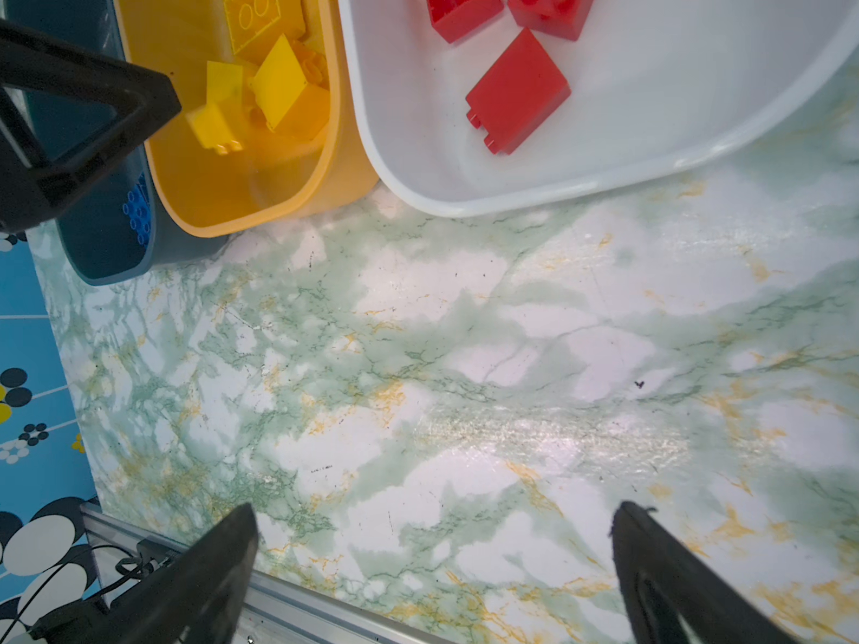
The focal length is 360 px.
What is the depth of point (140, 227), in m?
0.336
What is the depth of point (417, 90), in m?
0.192
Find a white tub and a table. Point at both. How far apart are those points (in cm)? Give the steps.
White tub: pixel (644, 124), depth ≈ 16.2 cm
Table: pixel (447, 365), depth ≈ 23.3 cm
Gap across the image ≈ 13.8 cm
Depth gap = 23.3 − 16.2 = 7.1 cm
Total distance = √(gap across the image² + depth gap²) = √(13.8² + 7.1²) = 15.5 cm
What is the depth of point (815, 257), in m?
0.145
